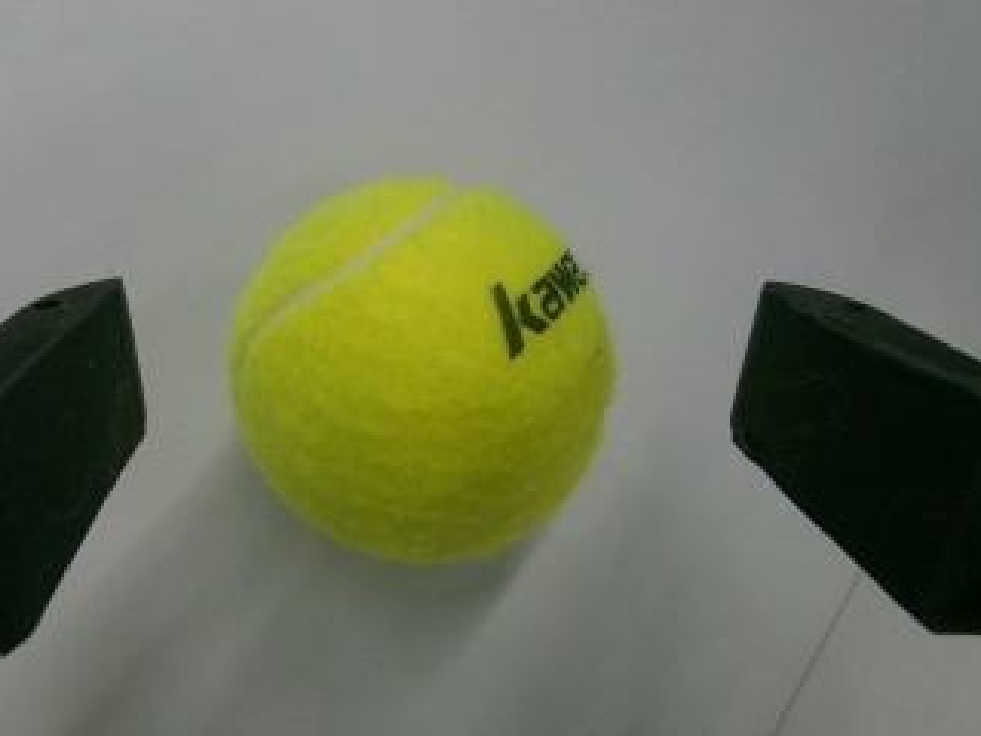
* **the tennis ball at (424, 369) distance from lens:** 0.088 m
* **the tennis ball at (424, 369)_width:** 0.059 m
